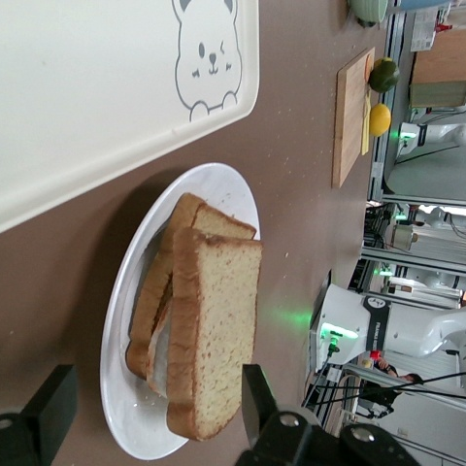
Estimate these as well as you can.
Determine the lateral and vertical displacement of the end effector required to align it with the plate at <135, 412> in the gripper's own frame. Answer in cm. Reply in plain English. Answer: Shift 2.1 centimetres to the left and 6.2 centimetres down.
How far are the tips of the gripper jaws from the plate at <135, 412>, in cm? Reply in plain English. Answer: Distance is 10.4 centimetres.
